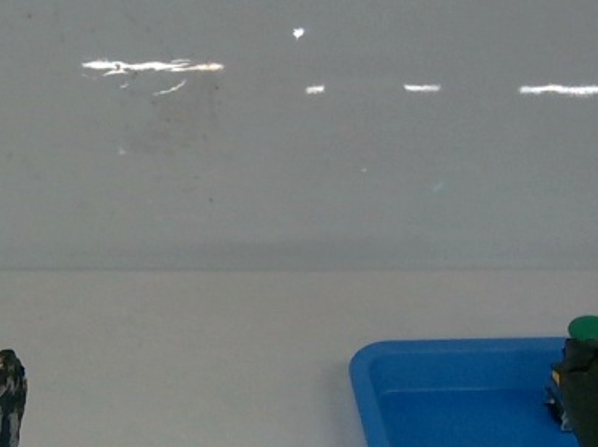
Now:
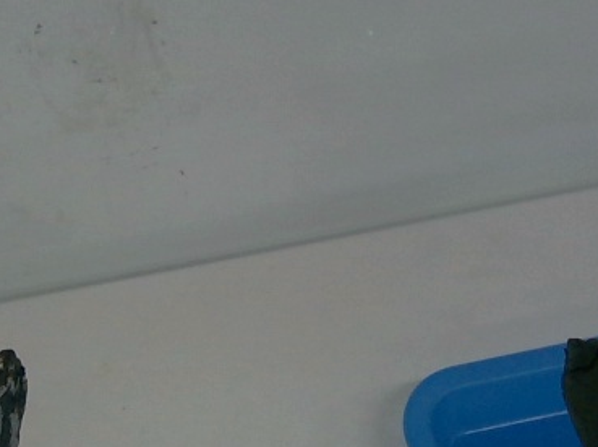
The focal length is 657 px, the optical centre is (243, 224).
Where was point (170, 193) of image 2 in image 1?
[198, 215]
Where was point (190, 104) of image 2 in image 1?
[228, 150]
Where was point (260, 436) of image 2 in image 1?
[241, 377]
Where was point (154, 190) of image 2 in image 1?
[187, 210]
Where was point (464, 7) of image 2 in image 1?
[433, 122]
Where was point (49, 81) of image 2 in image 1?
[132, 113]
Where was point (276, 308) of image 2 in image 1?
[264, 306]
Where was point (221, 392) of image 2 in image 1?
[215, 348]
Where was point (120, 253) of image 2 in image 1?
[148, 254]
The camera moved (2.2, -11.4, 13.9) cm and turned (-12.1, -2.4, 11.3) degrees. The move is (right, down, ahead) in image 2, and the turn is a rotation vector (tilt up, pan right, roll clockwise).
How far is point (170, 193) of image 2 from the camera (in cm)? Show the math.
Same point in image 1: (198, 215)
Lens distortion: small
Without the rotation = (198, 215) rotated by (12.1, 2.4, -11.3) degrees = (210, 81)
Disparity in y = 81 - 193 = -112 px
Pixels from centre = 81 - 224 = -143 px
Depth = (focal length * move down - pixels from centre * move ahead) / disparity = (657 * (-11.4) - (-143) * 13.9) / (-112) = (-7489.8 - (-1987.7)) / (-112) = -5502.1 / (-112) = 49.1 cm
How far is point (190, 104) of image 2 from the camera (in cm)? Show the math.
Same point in image 1: (228, 150)
Lens distortion: small
Without the rotation = (228, 150) rotated by (12.1, 2.4, -11.3) degrees = (226, 7)
Disparity in y = 7 - 104 = -97 px
Pixels from centre = 7 - 224 = -217 px
Depth = (focal length * move down - pixels from centre * move ahead) / disparity = (657 * (-11.4) - (-217) * 13.9) / (-97) = (-7489.8 - (-3016.3)) / (-97) = -4473.5 / (-97) = 46.1 cm
